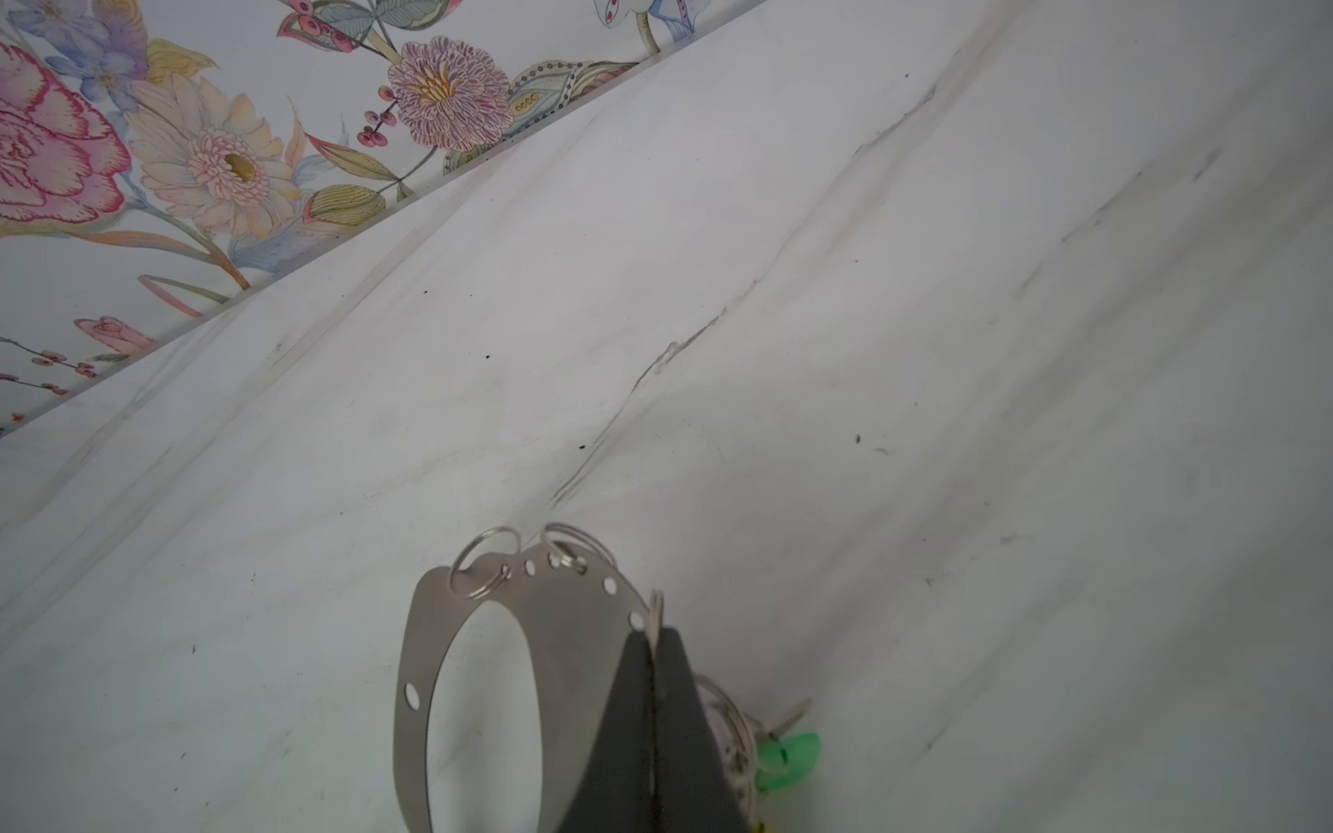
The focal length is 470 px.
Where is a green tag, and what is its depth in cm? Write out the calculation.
Pixel: (789, 756)
Opposite edges: (758, 768), (818, 758)
Size in pixels = √((818 − 758)² + (768 − 758)²) = 61 px
True size ≈ 2.0 cm
Distance from the camera = focal length × true size ÷ size in pixels = 470 × 2.0 ÷ 61 = 15.4 cm
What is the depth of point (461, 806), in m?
0.189
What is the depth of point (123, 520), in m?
0.362
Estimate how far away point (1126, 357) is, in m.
0.163
